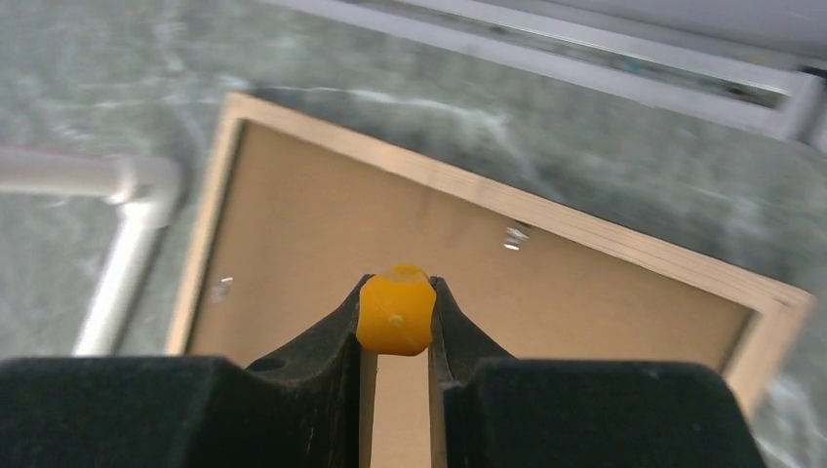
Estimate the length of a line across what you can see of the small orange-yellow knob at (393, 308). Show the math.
True span: about 1.6 cm
Endpoints: (359, 305), (432, 313)
Span in pixels = sqrt((432 - 359)^2 + (313 - 305)^2) = 73 px
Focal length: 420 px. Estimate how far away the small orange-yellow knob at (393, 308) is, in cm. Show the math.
Distance = focal length * true span / span in pixels = 420 * 1.6 / 73 = 9.2 cm
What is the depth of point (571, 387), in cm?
3.2
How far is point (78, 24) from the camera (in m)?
0.353
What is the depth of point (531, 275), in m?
0.231
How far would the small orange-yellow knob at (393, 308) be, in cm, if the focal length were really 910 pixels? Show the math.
Distance = focal length * true span / span in pixels = 910 * 1.6 / 73 = 19.9 cm
